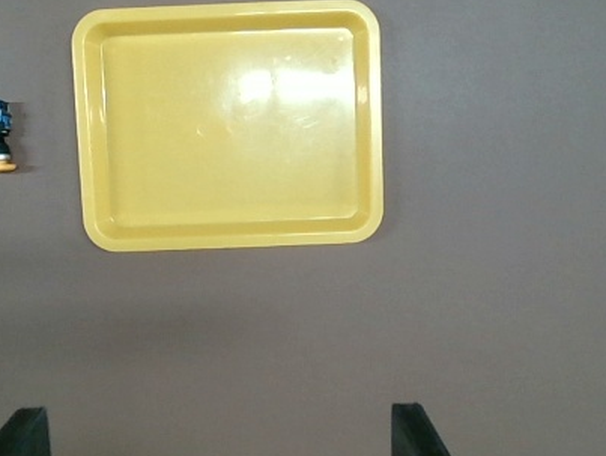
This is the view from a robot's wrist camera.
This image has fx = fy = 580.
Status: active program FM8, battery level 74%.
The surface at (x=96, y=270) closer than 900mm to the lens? Yes
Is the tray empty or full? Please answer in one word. Empty
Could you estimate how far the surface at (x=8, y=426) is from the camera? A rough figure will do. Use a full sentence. The camera's distance to the surface at (x=8, y=426) comes out to 134mm.
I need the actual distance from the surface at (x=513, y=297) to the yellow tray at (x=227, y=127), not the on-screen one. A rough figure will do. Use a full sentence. A straight line from the surface at (x=513, y=297) to the yellow tray at (x=227, y=127) would be 384mm long.
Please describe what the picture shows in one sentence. The picture shows a yellow rectangular tray on a plain grey surface, with a small blue, black and orange object partly visible at the left edge and two dark gripper fingers at the bottom.
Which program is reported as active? The active program is FM8.
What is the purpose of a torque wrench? A torque wrench is used to tighten a fastener to a specified torque.
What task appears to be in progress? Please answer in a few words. Possibly preparing to handle a tray
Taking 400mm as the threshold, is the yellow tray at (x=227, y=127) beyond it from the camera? Yes
